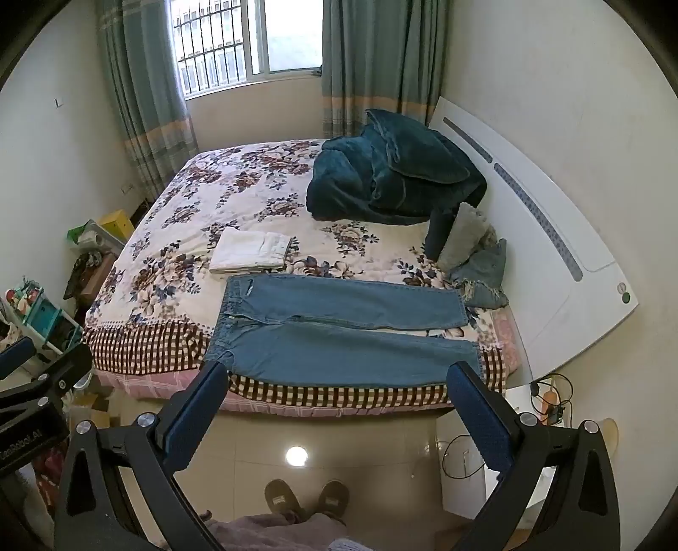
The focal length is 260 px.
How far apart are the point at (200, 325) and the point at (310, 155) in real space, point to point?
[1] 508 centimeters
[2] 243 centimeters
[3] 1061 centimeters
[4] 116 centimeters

[4] 116 centimeters

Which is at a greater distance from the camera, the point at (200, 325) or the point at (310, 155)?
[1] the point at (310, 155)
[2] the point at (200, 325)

[1] the point at (310, 155)

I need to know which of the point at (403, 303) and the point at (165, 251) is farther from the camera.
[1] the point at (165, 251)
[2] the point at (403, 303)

[1] the point at (165, 251)

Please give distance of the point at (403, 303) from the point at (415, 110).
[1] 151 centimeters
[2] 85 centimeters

[1] 151 centimeters

